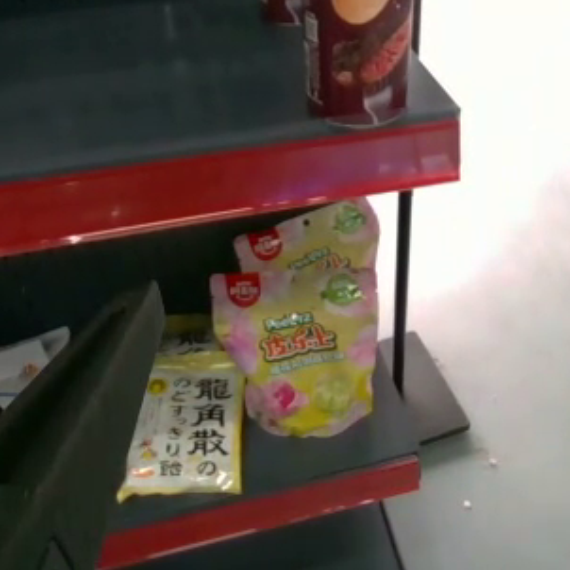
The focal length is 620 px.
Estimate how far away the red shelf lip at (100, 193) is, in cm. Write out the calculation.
Physical span ≈ 3.9 cm
Edges: (97, 170), (107, 235)
Apparent span = sqrt((107 - 97)^2 + (235 - 170)^2) = 66 px
Distance from the camera = focal length * physical span / apparent span = 620 * 3.9 / 66 = 36.6 cm
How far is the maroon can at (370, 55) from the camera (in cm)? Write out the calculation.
Physical span ≈ 5.9 cm
Edges: (308, 55), (408, 55)
Apparent span = 408 - 308 = 100 px
Distance from the camera = focal length * physical span / apparent span = 620 * 5.9 / 100 = 36.6 cm
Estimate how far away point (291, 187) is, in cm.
39.0
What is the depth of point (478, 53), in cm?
260.3
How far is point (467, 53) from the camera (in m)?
2.598
